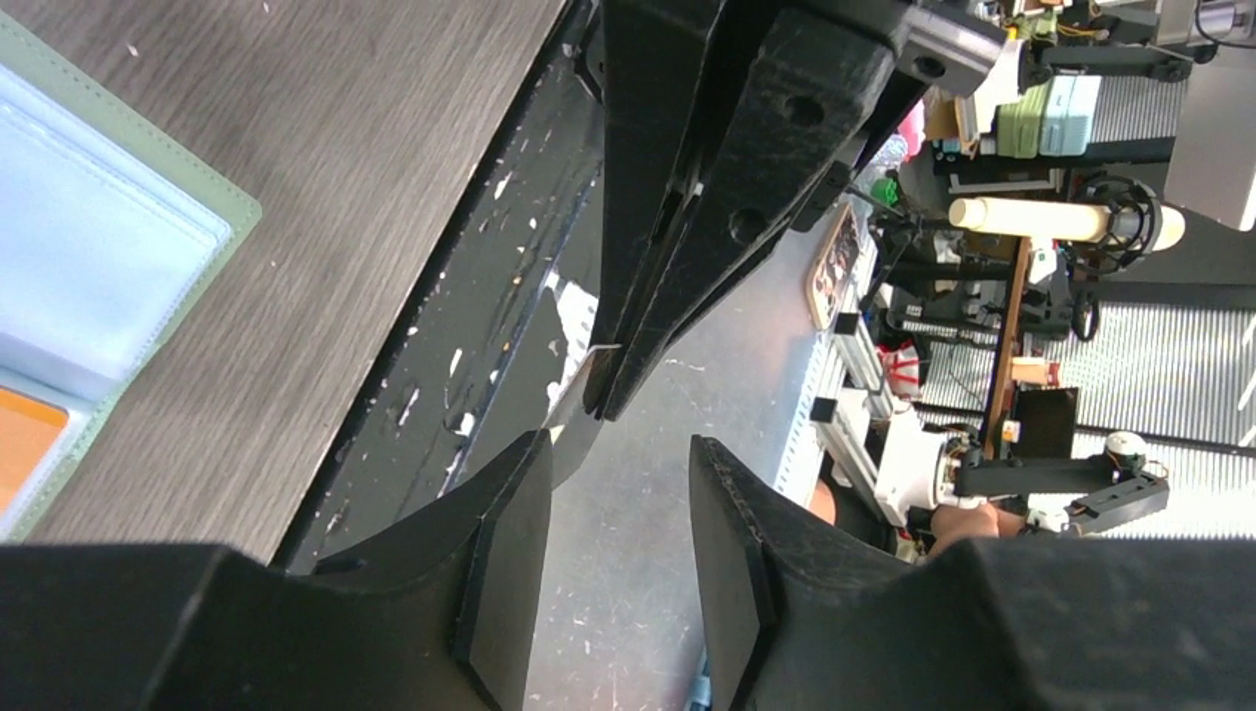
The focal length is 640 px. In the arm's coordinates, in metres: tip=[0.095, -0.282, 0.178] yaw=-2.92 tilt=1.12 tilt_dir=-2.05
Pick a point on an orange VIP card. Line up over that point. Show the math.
Orange VIP card: pixel (33, 421)
Where the gripper would land: (274, 375)
Gap right in the picture ≈ -0.074 m
Gap up in the picture ≈ -0.004 m
Picture right, in the arm's axes = (cos(yaw), sin(yaw)) = (cos(-2.92), sin(-2.92)) = (-0.976, -0.220)
Picture up, in the arm's axes = (-sin(yaw), cos(yaw)) = (0.220, -0.976)
Move = gap right × picture right + gap up × picture up = -0.074 × (-0.976, -0.220) + (-0.004) × (0.220, -0.976) = (0.071, 0.020) m
Goal = tip + move = (0.095, -0.282) + (0.071, 0.020) = (0.166, -0.262) m
Distance to move = √(0.071² + 0.020²) = 0.074 m
Lined up before moving (within 0.02 m)? 0.074 ≥ 0.02, so no
